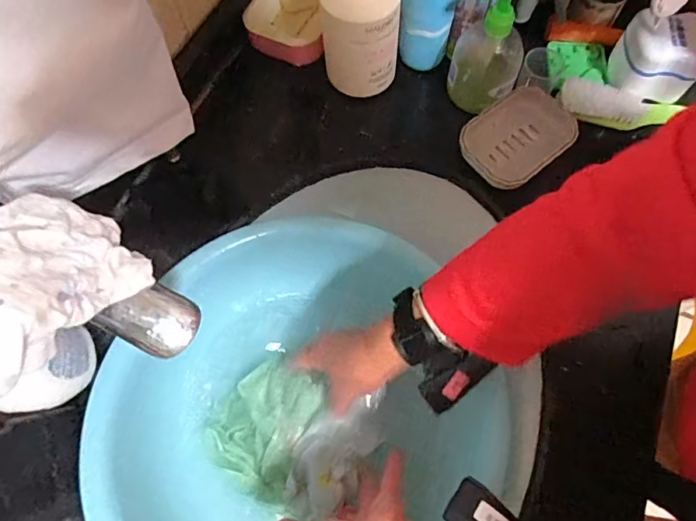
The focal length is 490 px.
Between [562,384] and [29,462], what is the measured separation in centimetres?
41.8

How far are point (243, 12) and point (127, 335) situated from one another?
389mm

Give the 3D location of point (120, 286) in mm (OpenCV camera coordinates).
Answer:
(-143, 15, 327)

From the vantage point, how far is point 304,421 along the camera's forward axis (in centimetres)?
50.1

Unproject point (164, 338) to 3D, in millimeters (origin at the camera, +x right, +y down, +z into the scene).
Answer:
(-122, 50, 349)

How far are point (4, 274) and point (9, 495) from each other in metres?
0.192

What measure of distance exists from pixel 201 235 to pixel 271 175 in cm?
9.1

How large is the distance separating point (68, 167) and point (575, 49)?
520 mm

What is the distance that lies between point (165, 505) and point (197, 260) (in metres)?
0.212

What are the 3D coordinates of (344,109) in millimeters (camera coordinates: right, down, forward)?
(-2, -165, 519)

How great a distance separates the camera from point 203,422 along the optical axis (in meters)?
0.519

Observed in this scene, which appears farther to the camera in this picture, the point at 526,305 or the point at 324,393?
the point at 324,393

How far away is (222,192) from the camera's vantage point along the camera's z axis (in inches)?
19.63

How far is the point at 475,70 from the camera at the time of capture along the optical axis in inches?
19.22

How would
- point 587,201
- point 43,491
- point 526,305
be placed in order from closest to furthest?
point 587,201
point 526,305
point 43,491

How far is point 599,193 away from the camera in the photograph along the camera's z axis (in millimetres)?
277

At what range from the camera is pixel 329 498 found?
486mm

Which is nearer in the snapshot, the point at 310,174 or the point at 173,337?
the point at 173,337

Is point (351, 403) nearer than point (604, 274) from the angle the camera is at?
No

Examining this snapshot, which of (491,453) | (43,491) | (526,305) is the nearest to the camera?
(526,305)

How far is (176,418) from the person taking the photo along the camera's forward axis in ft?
1.678

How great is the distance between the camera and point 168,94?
412 millimetres

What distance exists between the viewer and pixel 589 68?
0.524 meters
